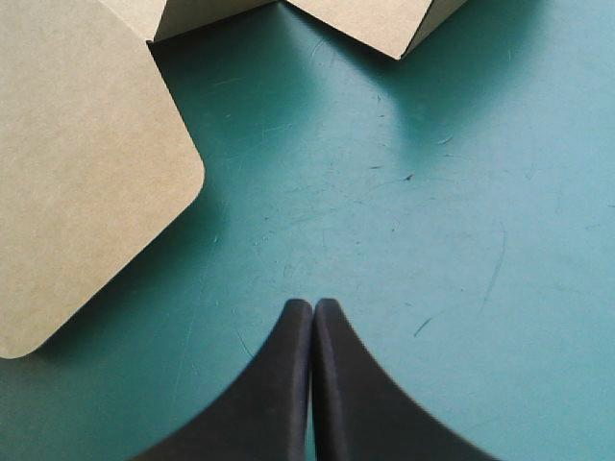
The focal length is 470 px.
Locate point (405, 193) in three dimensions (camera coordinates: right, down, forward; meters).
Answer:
(0.052, -0.008, 0.252)

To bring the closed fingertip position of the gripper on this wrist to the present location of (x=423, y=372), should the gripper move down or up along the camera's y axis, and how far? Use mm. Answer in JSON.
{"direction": "down", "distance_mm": 42}

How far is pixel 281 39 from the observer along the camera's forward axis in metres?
0.302

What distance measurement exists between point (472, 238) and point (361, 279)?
6.0 centimetres

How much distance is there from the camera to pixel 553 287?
0.227m

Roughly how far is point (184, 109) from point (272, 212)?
3.44 inches

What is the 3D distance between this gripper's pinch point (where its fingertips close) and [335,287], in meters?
0.112

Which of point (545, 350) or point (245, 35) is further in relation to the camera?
point (245, 35)

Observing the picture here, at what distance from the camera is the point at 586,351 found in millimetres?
214

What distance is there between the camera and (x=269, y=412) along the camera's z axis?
0.071 m

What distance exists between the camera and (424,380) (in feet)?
0.702

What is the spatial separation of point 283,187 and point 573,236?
5.82 inches

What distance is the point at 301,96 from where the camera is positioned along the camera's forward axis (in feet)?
0.928

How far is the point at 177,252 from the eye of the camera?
9.71 inches

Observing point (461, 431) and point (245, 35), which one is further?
point (245, 35)

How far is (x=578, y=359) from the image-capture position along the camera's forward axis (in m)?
0.213

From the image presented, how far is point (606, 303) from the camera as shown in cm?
22.2

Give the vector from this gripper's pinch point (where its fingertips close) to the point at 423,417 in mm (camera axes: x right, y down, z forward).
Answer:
(16, -1, -51)

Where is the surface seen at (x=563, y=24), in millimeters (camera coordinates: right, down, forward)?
(157, -112, 292)

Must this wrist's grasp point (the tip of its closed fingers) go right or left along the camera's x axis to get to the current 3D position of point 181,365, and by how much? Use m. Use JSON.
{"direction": "left", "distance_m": 0.060}

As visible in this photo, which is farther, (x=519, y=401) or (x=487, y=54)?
(x=487, y=54)

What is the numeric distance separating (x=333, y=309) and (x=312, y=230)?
0.447ft

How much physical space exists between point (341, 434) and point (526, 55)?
11.03 inches

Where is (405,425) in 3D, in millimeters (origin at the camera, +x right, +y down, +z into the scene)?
(14, 31, 68)

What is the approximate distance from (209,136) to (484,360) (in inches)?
7.29
